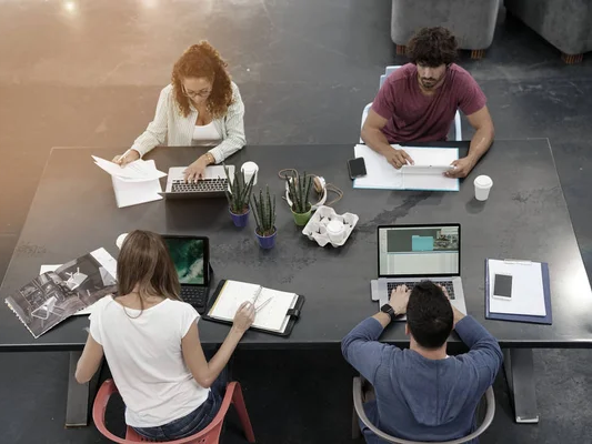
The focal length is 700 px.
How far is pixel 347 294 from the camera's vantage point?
2.69 metres

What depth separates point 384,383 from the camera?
7.40 feet

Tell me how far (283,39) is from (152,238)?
3.89 metres

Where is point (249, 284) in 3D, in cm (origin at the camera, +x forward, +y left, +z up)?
(274, 18, -25)

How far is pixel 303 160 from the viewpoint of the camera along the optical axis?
334 centimetres

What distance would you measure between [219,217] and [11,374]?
138cm

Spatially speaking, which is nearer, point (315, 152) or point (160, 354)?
point (160, 354)

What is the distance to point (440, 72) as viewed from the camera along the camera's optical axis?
3.29 m

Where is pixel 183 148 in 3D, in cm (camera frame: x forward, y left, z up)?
(346, 56, 37)

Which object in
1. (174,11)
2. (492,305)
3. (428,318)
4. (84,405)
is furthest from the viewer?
(174,11)

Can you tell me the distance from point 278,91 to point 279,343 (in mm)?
3110

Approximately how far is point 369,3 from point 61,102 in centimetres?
281

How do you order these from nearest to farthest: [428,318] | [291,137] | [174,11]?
[428,318] → [291,137] → [174,11]

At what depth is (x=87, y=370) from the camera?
7.94ft

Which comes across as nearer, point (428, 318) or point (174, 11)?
point (428, 318)

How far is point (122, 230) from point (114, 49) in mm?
3330

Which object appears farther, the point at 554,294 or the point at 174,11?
the point at 174,11

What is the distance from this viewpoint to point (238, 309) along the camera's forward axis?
8.59ft

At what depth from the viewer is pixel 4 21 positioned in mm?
6353

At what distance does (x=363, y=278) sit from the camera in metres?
2.75

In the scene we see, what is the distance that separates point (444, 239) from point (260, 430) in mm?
1256

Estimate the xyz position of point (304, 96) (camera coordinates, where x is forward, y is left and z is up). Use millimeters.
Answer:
(5246, -67, 947)

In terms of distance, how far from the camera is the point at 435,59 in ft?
10.6
